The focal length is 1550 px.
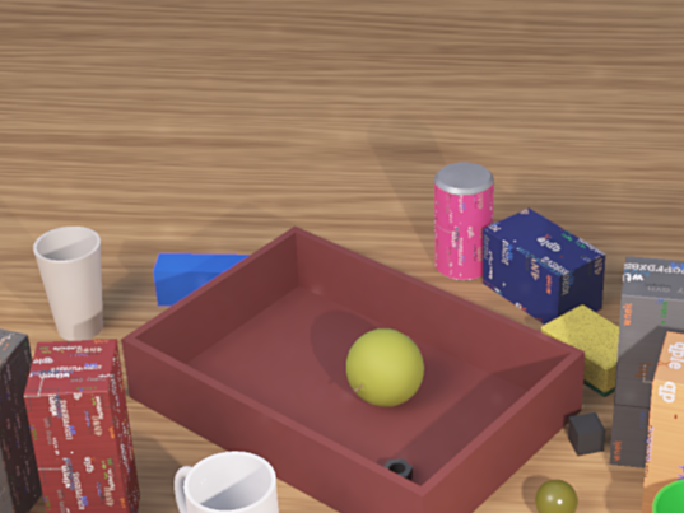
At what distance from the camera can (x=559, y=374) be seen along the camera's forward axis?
4.871ft

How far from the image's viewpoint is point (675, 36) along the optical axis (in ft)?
7.38

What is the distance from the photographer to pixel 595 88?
83.61 inches

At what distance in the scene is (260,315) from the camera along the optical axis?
1.71 meters

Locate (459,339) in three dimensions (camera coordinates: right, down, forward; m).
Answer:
(0.122, 0.086, 1.612)

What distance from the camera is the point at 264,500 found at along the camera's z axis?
1299mm

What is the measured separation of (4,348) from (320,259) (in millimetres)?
423

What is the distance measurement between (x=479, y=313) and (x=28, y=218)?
620 millimetres

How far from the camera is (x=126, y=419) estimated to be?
141.2cm

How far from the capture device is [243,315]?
1.69 meters

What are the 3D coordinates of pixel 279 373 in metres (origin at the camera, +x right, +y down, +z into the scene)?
(-0.065, 0.122, 1.620)

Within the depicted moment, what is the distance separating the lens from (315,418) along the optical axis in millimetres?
1557

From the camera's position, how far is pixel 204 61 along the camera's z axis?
2233 millimetres

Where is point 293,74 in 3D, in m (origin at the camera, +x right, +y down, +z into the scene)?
(-0.068, -0.257, 2.190)
